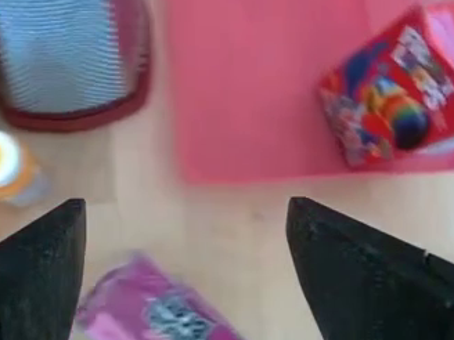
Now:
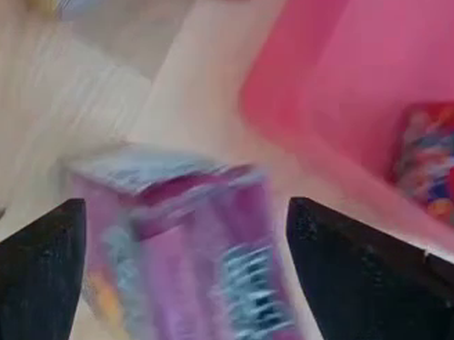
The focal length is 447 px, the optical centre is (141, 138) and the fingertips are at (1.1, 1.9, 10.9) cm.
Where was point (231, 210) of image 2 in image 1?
[139, 279]
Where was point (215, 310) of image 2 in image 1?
out of view
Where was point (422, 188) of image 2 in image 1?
[359, 143]
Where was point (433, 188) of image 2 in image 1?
[363, 140]
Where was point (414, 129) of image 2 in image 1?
[327, 101]
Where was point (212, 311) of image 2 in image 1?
out of view
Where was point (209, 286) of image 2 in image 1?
[142, 332]
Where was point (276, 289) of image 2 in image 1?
[194, 312]
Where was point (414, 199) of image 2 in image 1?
[360, 154]
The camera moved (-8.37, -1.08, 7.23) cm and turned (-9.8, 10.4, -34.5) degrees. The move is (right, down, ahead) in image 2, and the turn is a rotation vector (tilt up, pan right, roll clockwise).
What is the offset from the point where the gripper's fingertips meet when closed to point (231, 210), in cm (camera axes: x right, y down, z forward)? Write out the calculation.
In image 1: (139, 279)
Lens distortion: small
Corrected for the turn = (139, 279) rotated by (9.8, -10.4, 34.5) degrees = (5, 156)
Shift in x = 5 - 231 = -226 px
Pixels from centre = 5 - 141 = -136 px
Depth = (focal length * move right - pixels from centre * move ahead) / shift = (447 * (-8.37) - (-136) * 7.23) / (-226) = (-3741.39 - (-983.28)) / (-226) = -2758.11 / (-226) = 12.2 cm
Right of the camera = (x - centre x) * depth / focal length = (231 - 141) * 12.2 / 447 = 2.5 cm
Down from the camera = (y - centre y) * depth / focal length = (210 - 138) * 12.2 / 447 = 2.0 cm
From the fingertips = (right, down, depth) - fingertips = (2.5, 2.0, 12.2) - (1.1, 1.9, 10.9) = (1.4, 0.1, 1.3) cm
Is that point where the fingertips would close? maybe
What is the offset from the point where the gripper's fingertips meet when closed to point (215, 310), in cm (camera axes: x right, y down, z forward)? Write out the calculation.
In image 1: out of view, so can't triangulate
Depth by eye ≈ 11.8 cm
Right of the camera = (x - centre x) * depth / focal length = (215 - 141) * 11.8 / 447 = 2.0 cm
Down from the camera = (y - centre y) * depth / focal length = (310 - 138) * 11.8 / 447 = 4.5 cm
From the fingertips = (right, down, depth) - fingertips = (2.0, 4.5, 11.8) - (1.1, 1.9, 10.9) = (0.9, 2.6, 0.9) cm
Is that point where the fingertips would close? no
